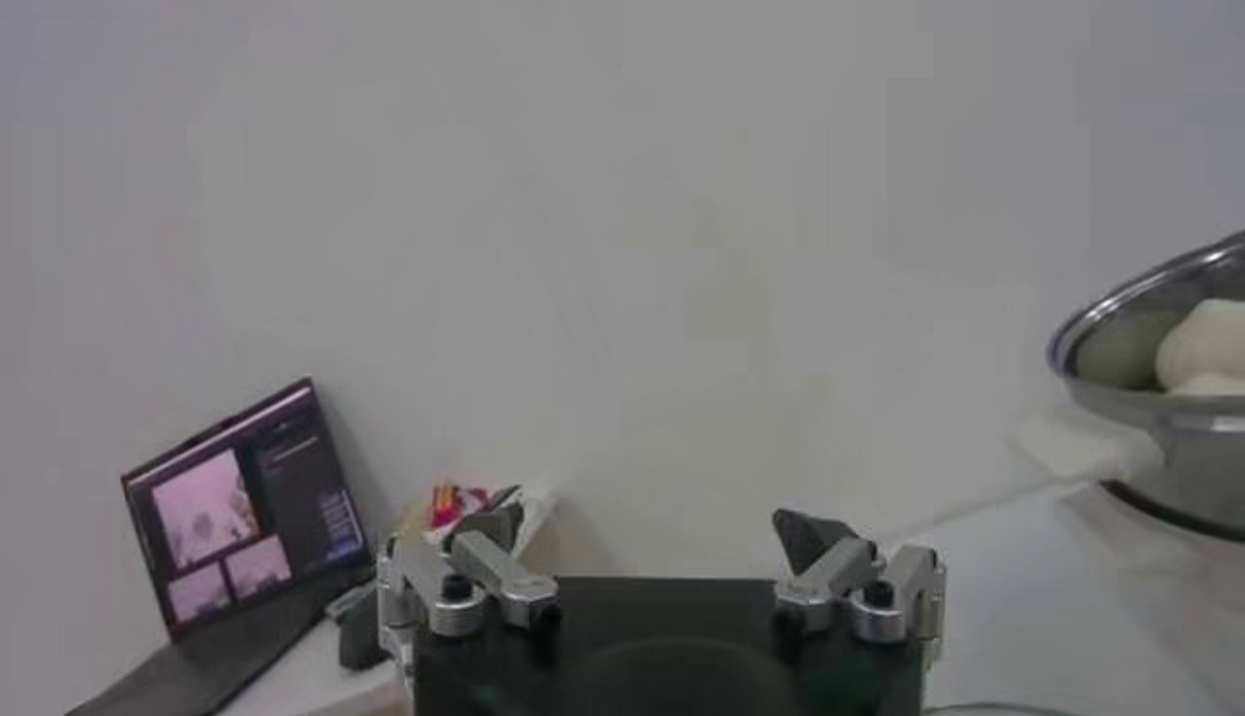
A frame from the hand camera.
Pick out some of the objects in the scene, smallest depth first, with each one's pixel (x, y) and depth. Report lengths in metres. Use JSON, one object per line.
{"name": "metal pot", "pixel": [1201, 487], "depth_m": 0.300}
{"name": "black computer mouse", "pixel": [358, 648], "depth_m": 0.490}
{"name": "black laptop", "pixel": [249, 526], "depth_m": 0.826}

